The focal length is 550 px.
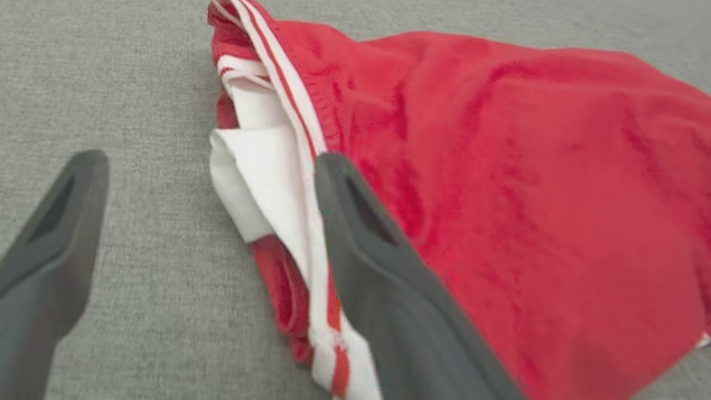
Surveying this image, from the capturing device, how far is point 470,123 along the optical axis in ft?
0.658

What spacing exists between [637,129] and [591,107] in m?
0.016

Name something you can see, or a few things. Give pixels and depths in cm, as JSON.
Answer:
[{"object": "garment", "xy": [555, 192], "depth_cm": 18.9}]

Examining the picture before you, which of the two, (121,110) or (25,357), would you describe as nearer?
(25,357)

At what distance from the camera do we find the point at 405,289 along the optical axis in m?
0.079

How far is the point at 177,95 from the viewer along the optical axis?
21.7 centimetres

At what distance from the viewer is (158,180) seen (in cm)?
18.5

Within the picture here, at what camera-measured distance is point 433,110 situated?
0.199 meters

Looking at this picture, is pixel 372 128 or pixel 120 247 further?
pixel 372 128

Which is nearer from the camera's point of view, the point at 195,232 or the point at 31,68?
the point at 195,232

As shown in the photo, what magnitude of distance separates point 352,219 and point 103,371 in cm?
9.3

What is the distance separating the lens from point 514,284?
16.9cm

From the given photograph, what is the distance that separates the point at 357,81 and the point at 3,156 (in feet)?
0.434

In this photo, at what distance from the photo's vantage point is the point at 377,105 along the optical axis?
7.72 inches

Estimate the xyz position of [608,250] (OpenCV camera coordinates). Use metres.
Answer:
(0.071, 0.014, 0.181)

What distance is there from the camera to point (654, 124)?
0.215m

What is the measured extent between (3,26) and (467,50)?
0.211 m

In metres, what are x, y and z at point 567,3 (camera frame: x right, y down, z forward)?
(0.133, -0.126, 0.373)
